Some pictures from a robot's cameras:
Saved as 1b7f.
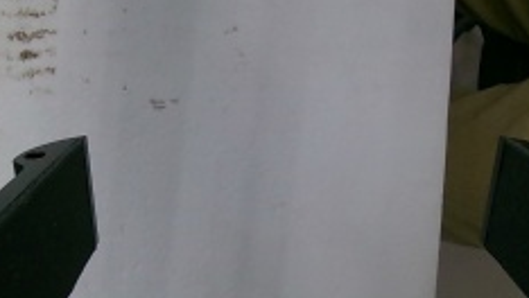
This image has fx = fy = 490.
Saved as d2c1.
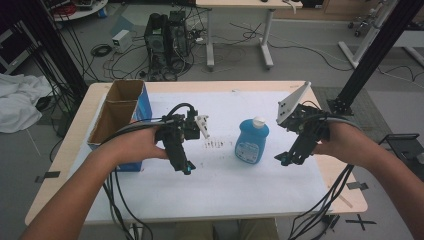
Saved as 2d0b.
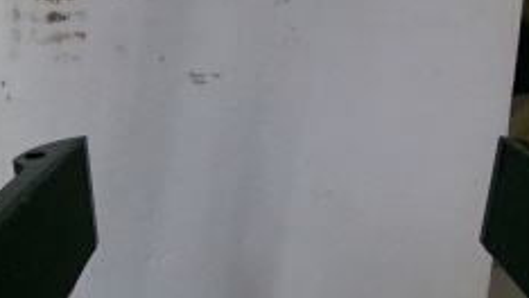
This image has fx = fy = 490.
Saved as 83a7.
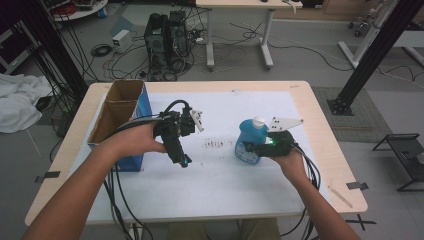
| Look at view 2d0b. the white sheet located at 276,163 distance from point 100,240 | 0.101 metres |
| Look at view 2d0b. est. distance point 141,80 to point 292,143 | 0.084 metres |
